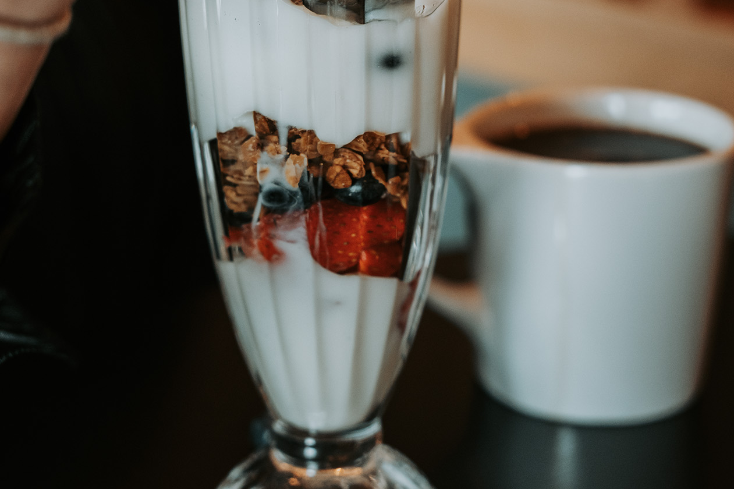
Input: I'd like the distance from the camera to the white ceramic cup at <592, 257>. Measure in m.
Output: 0.569 m from the camera.
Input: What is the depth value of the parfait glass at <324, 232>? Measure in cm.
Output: About 48.6 cm.
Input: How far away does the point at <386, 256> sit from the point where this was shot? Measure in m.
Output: Approximately 0.504 m.
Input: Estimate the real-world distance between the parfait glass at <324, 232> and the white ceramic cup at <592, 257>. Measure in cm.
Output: Best guess: 11.8 cm.
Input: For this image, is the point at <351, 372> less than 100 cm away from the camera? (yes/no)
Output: Yes
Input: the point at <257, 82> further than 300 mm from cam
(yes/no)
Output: Yes
